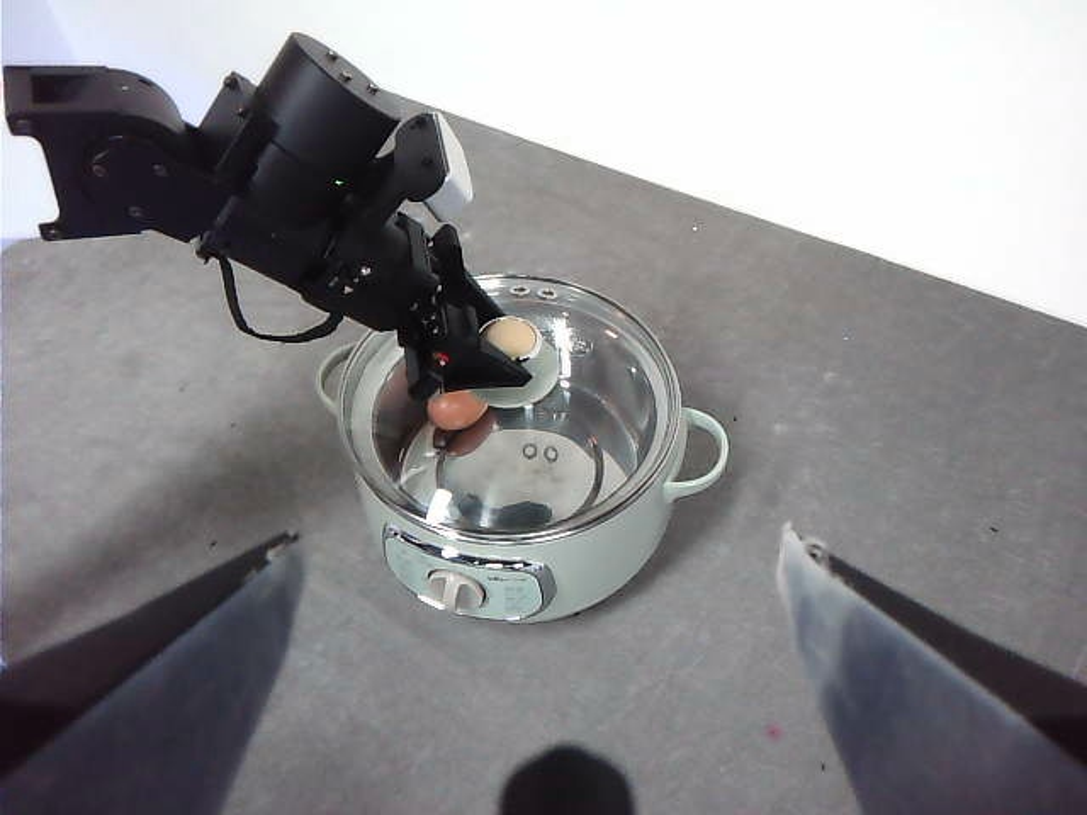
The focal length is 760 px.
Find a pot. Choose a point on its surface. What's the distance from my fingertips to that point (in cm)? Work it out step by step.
Where the fingertips would meet: pixel (556, 552), depth ≈ 13.4 cm
Pot: pixel (527, 533), depth ≈ 47.8 cm
Ahead = object depth - fingertip depth = 47.8 - 13.4 = 34.4 cm
Right of the fingertips ≈ -1.9 cm
Down from the fingertips ≈ 5.5 cm
Distance = √(ahead² + right² + down²) = √(34.4² + (-1.9)² + 5.5²) = 34.9 cm
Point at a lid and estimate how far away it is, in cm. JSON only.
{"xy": [540, 467], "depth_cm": 63.0}
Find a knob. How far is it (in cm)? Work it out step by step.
Location: (450, 590)
Edges: (428, 583), (483, 601)
Size in pixels = √((483 - 428)² + (601 - 583)²) = 58 px
Actual size ≈ 3.9 cm
Distance from the camera = focal length · actual size / size in pixels = 760 · 3.9 / 58 = 51.1 cm
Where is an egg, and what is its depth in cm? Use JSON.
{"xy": [459, 408], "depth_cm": 59.8}
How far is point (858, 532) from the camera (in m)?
0.622
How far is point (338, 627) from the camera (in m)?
0.576
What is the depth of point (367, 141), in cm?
36.1
